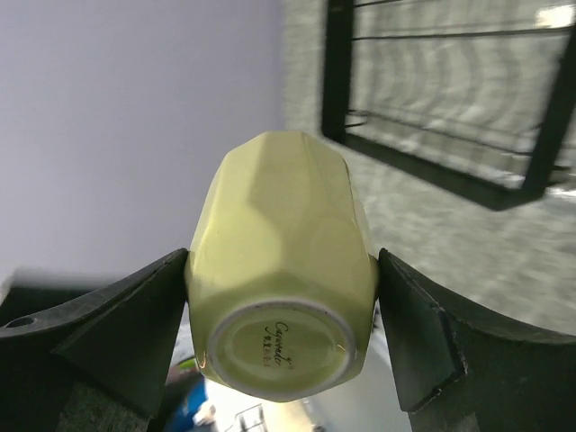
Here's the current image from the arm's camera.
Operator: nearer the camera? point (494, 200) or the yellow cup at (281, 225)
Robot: yellow cup at (281, 225)
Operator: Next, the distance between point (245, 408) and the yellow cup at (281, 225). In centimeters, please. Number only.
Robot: 252.0
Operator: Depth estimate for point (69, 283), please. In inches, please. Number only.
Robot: 9.9
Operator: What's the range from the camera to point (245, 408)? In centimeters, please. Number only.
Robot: 227.8
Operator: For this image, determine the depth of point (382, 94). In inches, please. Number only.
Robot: 18.1
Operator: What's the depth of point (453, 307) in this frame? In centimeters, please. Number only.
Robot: 8.5
